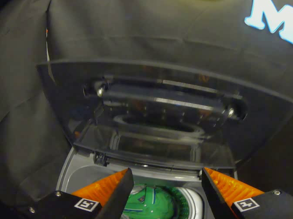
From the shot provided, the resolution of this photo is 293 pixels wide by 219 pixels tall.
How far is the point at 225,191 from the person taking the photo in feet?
0.277

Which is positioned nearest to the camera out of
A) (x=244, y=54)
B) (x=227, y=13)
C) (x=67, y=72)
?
(x=67, y=72)

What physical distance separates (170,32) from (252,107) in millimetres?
519

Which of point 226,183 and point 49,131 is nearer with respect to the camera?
point 226,183

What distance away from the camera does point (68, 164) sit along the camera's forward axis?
0.788 ft

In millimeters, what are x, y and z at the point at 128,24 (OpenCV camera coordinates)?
(-88, -377, 465)

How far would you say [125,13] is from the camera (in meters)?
0.429

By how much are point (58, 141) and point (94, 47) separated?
52.8cm

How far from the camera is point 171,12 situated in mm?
442

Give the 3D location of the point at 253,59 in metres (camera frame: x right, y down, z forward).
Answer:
(0.507, -0.291, 0.514)

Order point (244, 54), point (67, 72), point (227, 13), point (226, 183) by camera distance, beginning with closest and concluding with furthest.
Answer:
point (226, 183) → point (67, 72) → point (227, 13) → point (244, 54)

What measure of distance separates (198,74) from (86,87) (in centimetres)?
12.5

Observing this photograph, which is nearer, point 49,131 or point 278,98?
point 278,98

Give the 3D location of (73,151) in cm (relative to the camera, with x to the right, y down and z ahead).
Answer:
(-15.8, 9.8, 26.3)

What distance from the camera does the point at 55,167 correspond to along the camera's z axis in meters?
0.598

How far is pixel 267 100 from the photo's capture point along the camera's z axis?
4.63 inches

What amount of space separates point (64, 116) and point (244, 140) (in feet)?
0.917

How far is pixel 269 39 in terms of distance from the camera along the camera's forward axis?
16.26 inches

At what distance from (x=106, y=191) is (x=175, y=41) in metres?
0.608

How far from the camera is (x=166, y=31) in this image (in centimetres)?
49.9

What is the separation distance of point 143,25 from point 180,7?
178mm

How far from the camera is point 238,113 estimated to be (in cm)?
14.0

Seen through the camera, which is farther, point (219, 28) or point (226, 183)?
point (219, 28)
